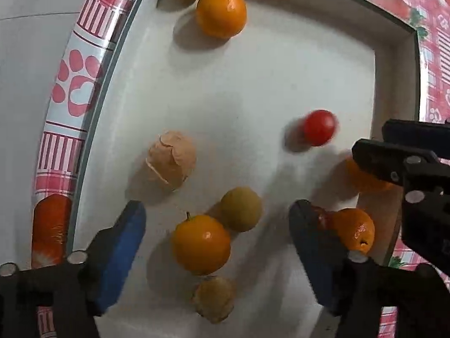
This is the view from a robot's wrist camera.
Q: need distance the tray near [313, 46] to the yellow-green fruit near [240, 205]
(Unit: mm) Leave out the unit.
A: 127
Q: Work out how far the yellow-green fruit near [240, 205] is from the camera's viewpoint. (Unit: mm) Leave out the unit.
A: 145
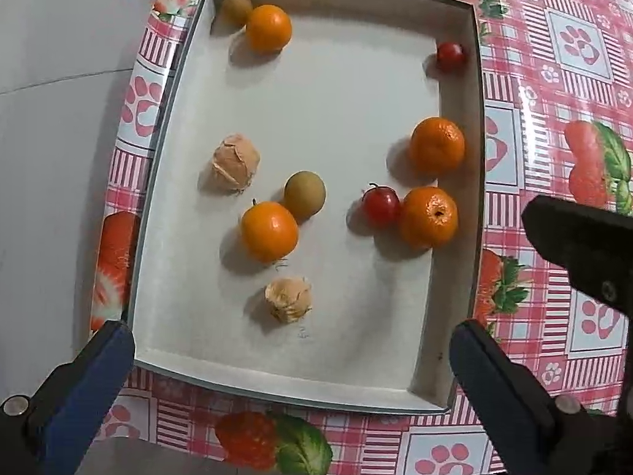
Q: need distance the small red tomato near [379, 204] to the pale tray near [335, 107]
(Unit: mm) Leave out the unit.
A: 80
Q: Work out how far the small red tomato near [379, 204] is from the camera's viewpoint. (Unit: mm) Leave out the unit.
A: 226
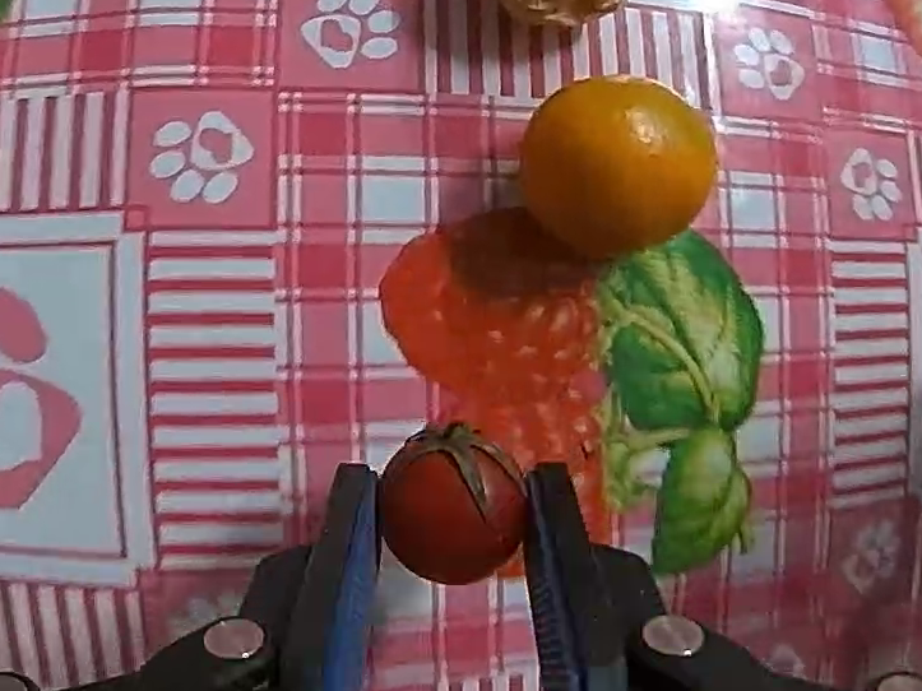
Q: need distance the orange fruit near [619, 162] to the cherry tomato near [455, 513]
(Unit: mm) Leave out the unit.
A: 64
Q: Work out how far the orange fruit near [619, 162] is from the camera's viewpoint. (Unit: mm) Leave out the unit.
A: 130
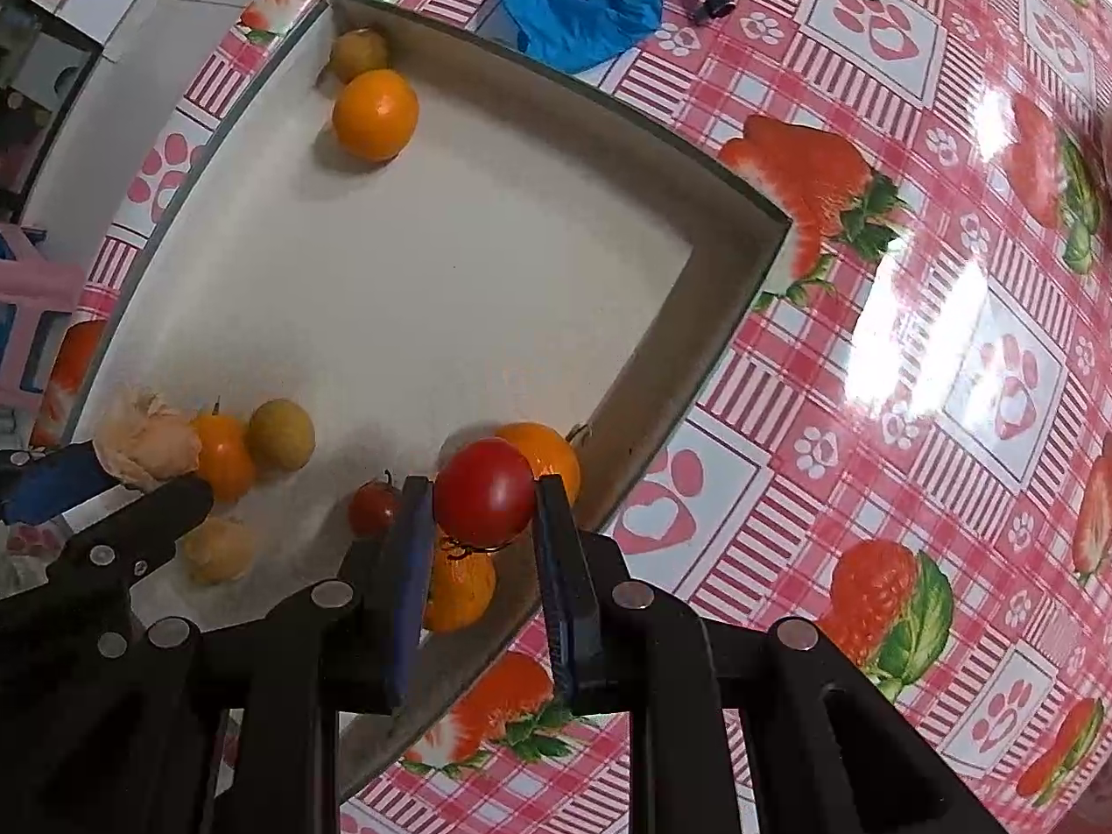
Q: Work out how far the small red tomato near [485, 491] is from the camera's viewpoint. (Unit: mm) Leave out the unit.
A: 110
